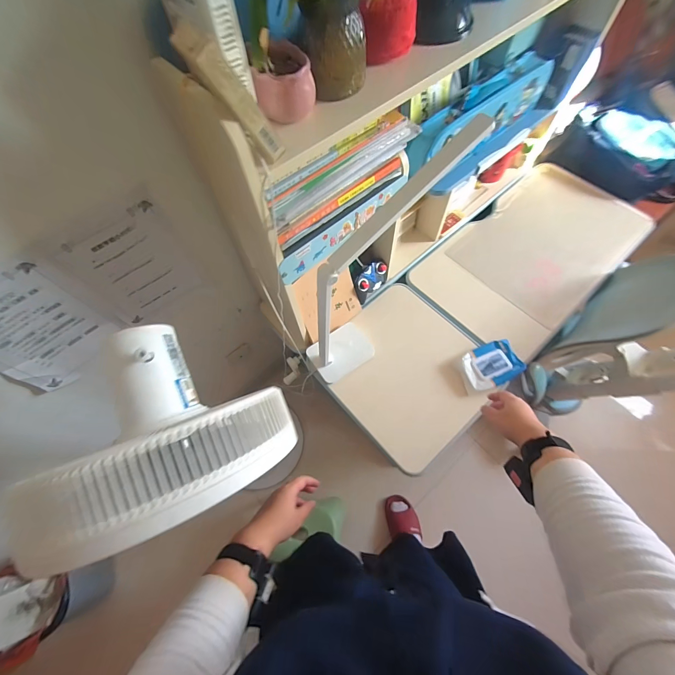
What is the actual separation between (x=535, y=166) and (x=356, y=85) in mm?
1052

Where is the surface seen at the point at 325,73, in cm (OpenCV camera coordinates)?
(-1.7, -38.3, 45.2)

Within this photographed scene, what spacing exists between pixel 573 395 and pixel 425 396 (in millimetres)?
698

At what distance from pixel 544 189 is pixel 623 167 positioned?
226 millimetres

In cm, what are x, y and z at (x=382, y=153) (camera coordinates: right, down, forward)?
(8.0, -33.0, 55.7)

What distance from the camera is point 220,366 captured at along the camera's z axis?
1.061m

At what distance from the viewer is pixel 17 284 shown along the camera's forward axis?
0.506m

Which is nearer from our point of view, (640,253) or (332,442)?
(332,442)

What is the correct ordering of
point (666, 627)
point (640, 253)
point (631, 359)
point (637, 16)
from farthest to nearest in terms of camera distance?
point (640, 253)
point (637, 16)
point (631, 359)
point (666, 627)

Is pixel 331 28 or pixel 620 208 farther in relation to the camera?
pixel 620 208

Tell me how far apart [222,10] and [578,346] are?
3.395ft

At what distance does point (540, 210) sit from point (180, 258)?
126.2 centimetres

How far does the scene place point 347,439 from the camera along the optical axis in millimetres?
1278

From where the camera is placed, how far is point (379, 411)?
32.55 inches

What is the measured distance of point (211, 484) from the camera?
0.331 metres

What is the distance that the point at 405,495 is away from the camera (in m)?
1.207

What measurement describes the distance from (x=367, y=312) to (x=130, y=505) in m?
0.725

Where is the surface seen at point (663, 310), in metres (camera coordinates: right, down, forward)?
(0.770, -0.065, 0.735)

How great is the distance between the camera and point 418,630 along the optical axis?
233mm

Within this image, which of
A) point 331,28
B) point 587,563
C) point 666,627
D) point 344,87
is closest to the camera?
point 666,627

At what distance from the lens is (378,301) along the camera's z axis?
3.122 ft

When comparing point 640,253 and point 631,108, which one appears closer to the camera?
point 631,108

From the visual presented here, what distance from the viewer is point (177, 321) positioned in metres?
0.804
